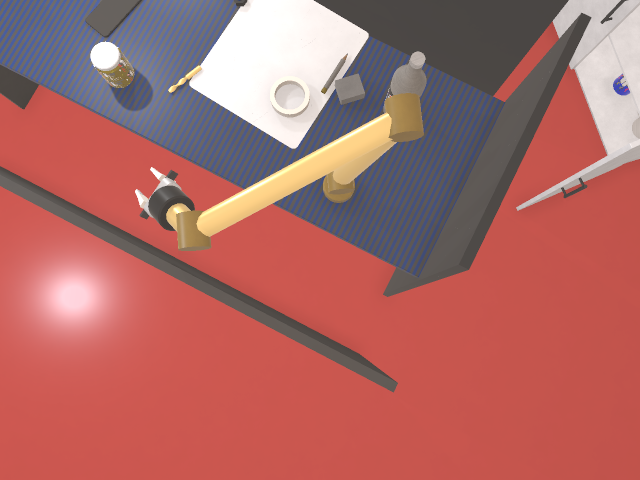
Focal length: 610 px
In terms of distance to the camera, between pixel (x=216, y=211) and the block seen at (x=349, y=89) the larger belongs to the block seen at (x=349, y=89).
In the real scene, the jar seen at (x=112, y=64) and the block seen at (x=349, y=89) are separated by 0.57 m, point to point.
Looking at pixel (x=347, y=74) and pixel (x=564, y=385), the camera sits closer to pixel (x=347, y=74).
